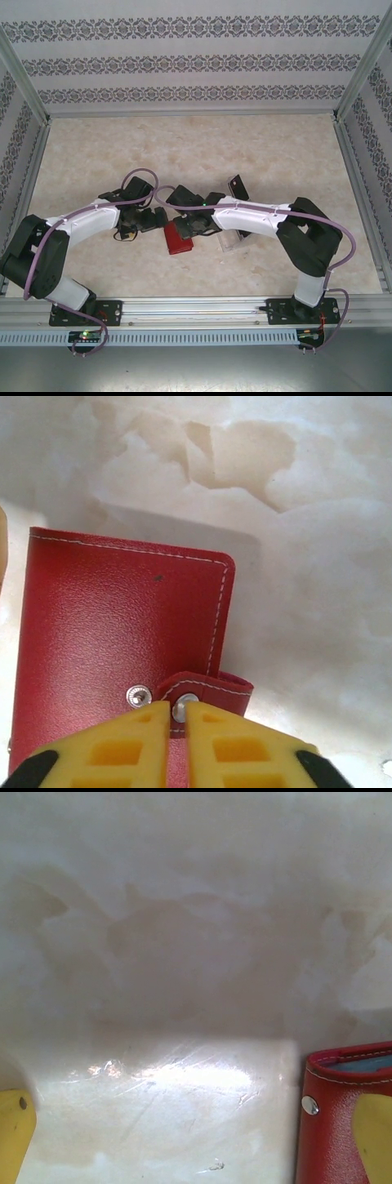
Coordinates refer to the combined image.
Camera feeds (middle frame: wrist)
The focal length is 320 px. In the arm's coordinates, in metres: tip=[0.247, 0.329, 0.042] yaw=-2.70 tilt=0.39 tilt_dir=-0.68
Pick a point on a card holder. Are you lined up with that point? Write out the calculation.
Card holder: pixel (119, 616)
Going straight down, the gripper lands at: (192, 676)
Gap right in the image ≈ -0.020 m
Gap up in the image ≈ 0.027 m
Image right, in the arm's axes = (cos(yaw), sin(yaw)) = (cos(-2.70), sin(-2.70)) = (-0.904, -0.427)
Image up, in the arm's axes = (-sin(yaw), cos(yaw)) = (0.427, -0.904)
Move = gap right × image right + gap up × image up = -0.020 × (-0.904, -0.427) + 0.027 × (0.427, -0.904) = (0.030, -0.016) m
New position = tip + move = (0.247, 0.329) + (0.030, -0.016) = (0.277, 0.313) m
Distance to move = √(0.030² + (-0.016)²) = 0.034 m
Lined up (within 0.02 m)? 0.034 ≥ 0.02, so no
